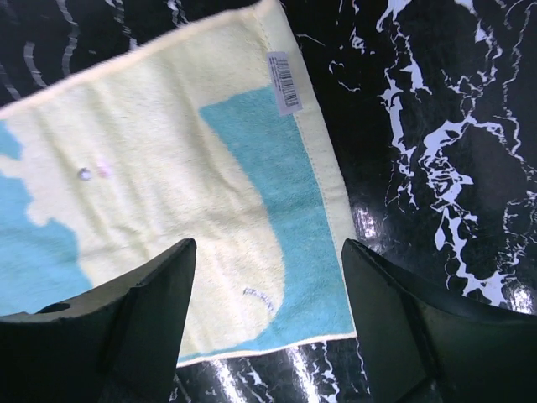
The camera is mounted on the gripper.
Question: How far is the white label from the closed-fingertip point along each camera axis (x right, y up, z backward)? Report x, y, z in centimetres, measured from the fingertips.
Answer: (1.2, 8.3, -5.3)

